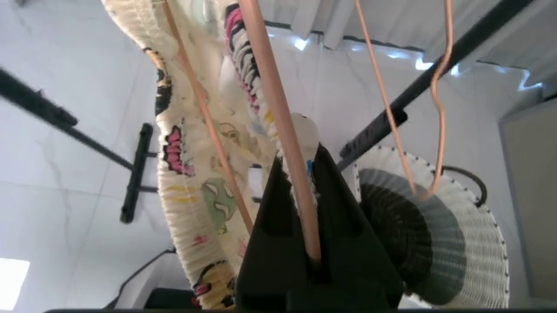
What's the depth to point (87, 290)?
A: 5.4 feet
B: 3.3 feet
B: 3.3 feet
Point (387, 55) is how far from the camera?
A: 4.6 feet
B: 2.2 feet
A: 4.6 feet
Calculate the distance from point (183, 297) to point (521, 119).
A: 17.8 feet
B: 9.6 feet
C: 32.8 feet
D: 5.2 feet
D: 5.2 feet
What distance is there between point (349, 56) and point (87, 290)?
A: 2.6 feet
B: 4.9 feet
B: 4.9 feet
